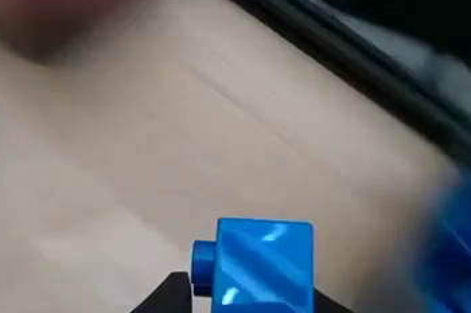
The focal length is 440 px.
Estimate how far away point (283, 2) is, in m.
0.280
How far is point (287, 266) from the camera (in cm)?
8.1
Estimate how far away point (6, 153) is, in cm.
23.6
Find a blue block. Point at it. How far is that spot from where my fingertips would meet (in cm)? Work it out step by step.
Where the fingertips would meet: at (243, 289), depth ≈ 10.9 cm
Blue block: at (252, 267), depth ≈ 8.1 cm
Forward = object depth − fingertip depth = 8.1 − 10.9 = -2.8 cm
Right of the fingertips ≈ -0.1 cm
Down from the fingertips ≈ -0.9 cm
Total distance = √(forward² + right² + down²) = √((-2.8)² + (-0.1)² + (-0.9)²) = 2.9 cm
